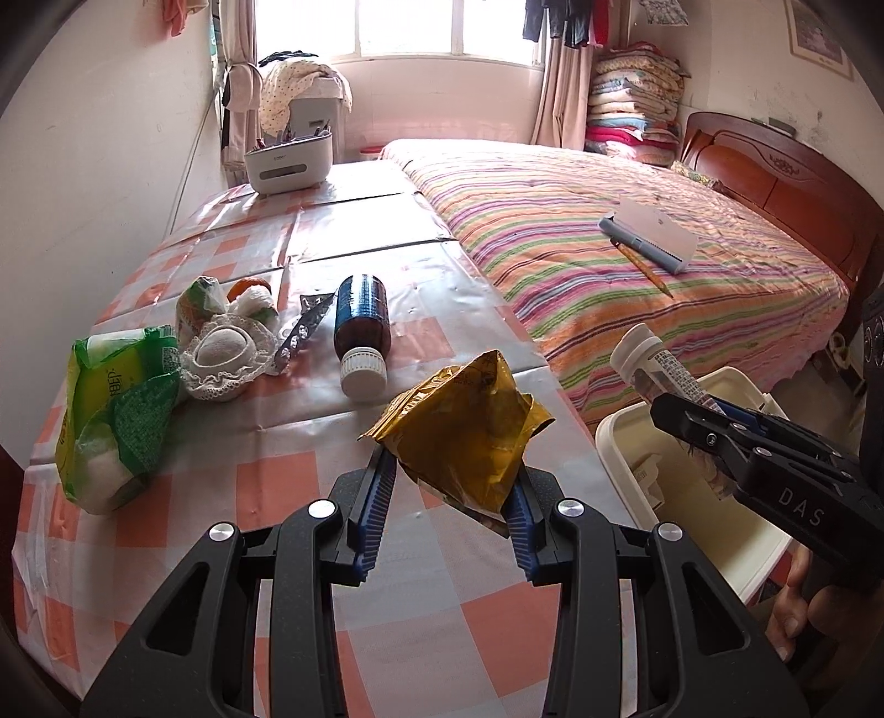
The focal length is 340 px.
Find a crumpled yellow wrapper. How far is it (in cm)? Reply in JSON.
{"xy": [468, 437], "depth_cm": 10.3}
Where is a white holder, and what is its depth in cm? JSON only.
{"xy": [289, 162], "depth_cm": 58.5}
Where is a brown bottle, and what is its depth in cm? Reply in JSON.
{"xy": [362, 331], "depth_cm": 22.9}
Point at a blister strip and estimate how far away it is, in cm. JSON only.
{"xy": [302, 333], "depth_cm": 26.1}
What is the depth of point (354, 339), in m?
0.226
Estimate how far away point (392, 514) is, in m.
0.170
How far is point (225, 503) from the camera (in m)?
0.163
